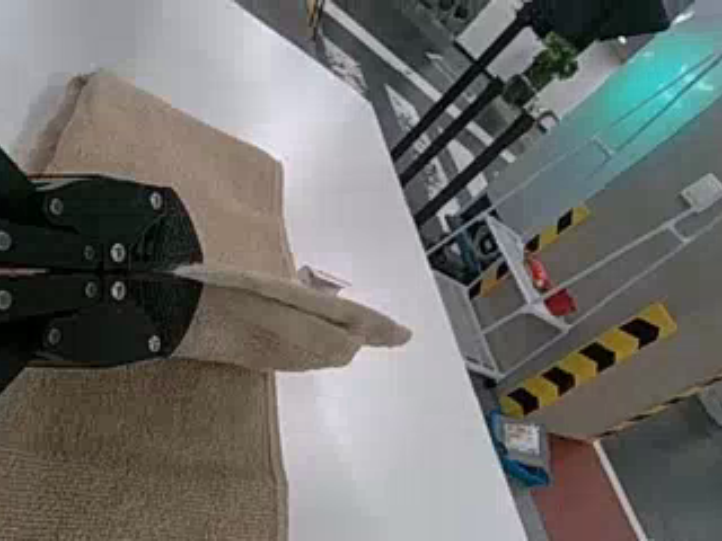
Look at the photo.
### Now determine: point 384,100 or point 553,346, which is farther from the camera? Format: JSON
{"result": "point 384,100"}

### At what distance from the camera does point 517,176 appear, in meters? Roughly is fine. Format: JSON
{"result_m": 2.6}

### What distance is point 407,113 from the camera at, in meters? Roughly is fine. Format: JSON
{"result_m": 4.4}

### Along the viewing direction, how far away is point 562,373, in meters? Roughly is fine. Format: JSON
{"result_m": 2.0}

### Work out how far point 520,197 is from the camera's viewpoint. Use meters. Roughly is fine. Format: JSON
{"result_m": 2.5}

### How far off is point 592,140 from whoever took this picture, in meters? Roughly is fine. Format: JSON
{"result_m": 2.3}

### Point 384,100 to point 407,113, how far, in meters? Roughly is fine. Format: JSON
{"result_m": 0.3}

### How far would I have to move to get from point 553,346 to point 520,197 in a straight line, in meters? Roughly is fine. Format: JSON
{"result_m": 0.8}

